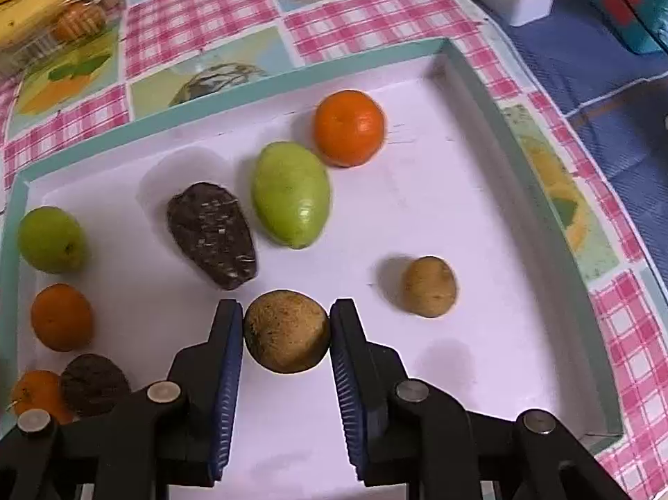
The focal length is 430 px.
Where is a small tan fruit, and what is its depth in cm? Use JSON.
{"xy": [427, 282], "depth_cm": 17.0}
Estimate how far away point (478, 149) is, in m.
0.217
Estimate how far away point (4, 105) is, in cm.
33.2
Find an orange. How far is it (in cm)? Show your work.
Position in the image: (350, 129)
Edge pixels: (349, 90), (349, 166)
Size in pixels = 166 - 90 = 76 px
Physical size ≈ 3.9 cm
Depth = focal length · physical size / size in pixels = 430 · 3.9 / 76 = 22.1 cm
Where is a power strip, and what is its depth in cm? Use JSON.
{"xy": [524, 0], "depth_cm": 24.0}
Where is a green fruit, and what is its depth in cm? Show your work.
Position in the image: (288, 179)
Edge pixels: (291, 142), (291, 247)
Size in pixels = 247 - 142 = 105 px
Physical size ≈ 5.0 cm
Depth = focal length · physical size / size in pixels = 430 · 5.0 / 105 = 20.5 cm
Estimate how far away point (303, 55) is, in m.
0.270
